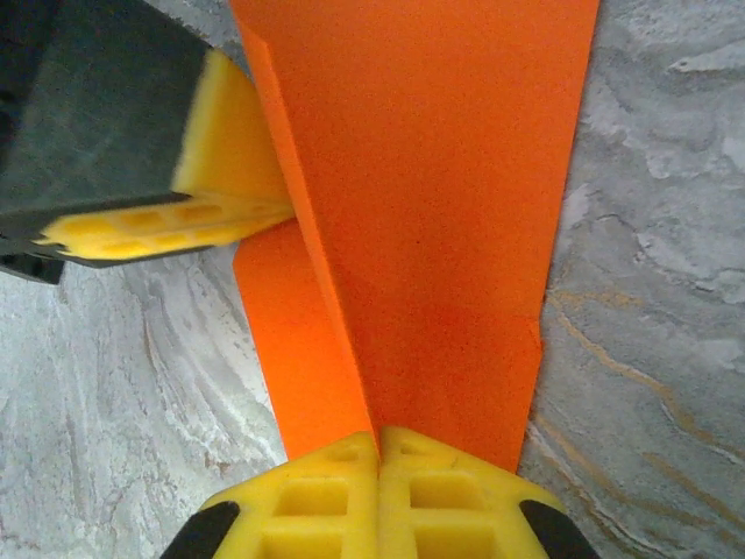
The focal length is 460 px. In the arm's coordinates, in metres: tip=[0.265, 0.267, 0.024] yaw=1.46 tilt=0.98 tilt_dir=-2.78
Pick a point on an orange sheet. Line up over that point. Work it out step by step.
Orange sheet: pixel (420, 115)
Where the gripper would land: (399, 452)
Error right in the image ≈ 0.019 m
Error up in the image ≈ 0.072 m
Image right, in the arm's axes = (cos(yaw), sin(yaw)) = (cos(1.46), sin(1.46)) = (0.111, 0.994)
Image up, in the arm's axes = (-sin(yaw), cos(yaw)) = (-0.994, 0.111)
Move = error right * image right + error up * image up = 0.019 * (0.111, 0.994) + 0.072 * (-0.994, 0.111) = (-0.069, 0.027) m
Target = tip + move = (0.265, 0.267) + (-0.069, 0.027) = (0.196, 0.294) m
Length of the move = sqrt((-0.069)^2 + 0.027^2) = 0.074 m
Lined up before the move (within 0.02 m)? 0.074 >= 0.02, so no
